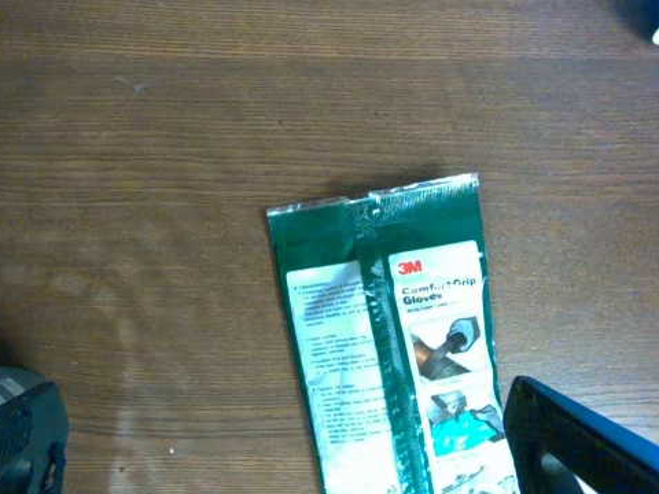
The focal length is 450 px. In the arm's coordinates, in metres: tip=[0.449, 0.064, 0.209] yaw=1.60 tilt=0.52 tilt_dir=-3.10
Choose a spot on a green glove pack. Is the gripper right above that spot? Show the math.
Green glove pack: pixel (383, 269)
Where the gripper would land: (288, 317)
Offset right in the picture ≈ 0.064 m
Offset up in the picture ≈ 0.032 m
Picture right, in the arm's axes = (cos(yaw), sin(yaw)) = (cos(1.60), sin(1.60)) = (-0.029, 1.000)
Picture up, in the arm's axes = (-sin(yaw), cos(yaw)) = (-1.000, -0.029)
Move = offset right × picture right + offset up × picture up = 0.064 × (-0.029, 1.000) + 0.032 × (-1.000, -0.029) = (-0.034, 0.063) m
New position = tip + move = (0.449, 0.064) + (-0.034, 0.063) = (0.415, 0.127) m
Length of the move = √((-0.034)² + 0.063²) = 0.072 m
Lined up (within 0.02 m)? 0.072 ≥ 0.02, so no
